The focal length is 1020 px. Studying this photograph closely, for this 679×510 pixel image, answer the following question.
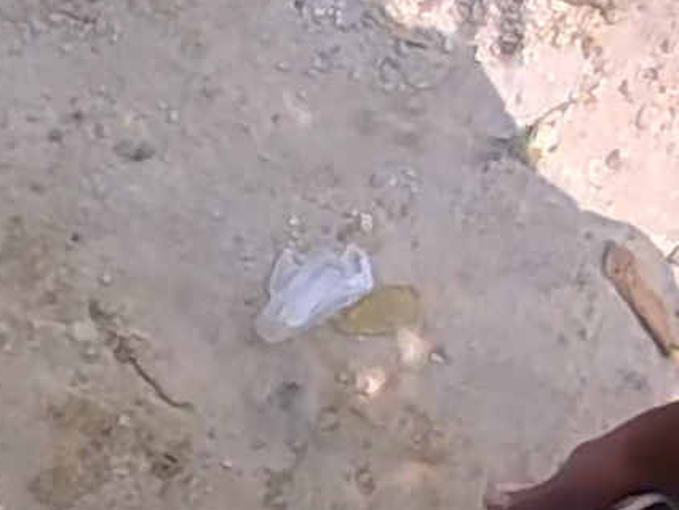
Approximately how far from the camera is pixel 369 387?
1.492 metres

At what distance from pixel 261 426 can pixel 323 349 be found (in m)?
0.143

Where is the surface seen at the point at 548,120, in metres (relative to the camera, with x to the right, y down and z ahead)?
(0.338, -0.217, 1.642)

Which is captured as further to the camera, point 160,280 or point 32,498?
point 160,280

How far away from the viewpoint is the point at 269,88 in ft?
5.457

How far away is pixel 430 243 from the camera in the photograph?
5.185ft

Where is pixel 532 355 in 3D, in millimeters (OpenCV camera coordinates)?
(292, 152, 1535)

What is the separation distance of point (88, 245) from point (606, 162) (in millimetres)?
829

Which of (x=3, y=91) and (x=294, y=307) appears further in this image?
(x=3, y=91)

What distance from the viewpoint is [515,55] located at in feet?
5.468

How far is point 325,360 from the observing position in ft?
4.933

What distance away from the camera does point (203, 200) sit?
1.612m

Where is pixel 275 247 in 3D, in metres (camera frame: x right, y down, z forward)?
(-0.098, -0.012, 1.566)

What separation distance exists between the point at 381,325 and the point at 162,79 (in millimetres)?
543

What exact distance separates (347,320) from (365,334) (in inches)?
1.39

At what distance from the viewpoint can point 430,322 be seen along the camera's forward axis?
5.047 feet

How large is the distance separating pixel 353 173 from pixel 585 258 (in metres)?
0.388

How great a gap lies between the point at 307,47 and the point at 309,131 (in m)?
0.146

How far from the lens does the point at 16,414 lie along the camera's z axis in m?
1.439

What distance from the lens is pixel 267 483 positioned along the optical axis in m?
1.446

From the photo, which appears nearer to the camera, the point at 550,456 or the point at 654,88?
the point at 550,456
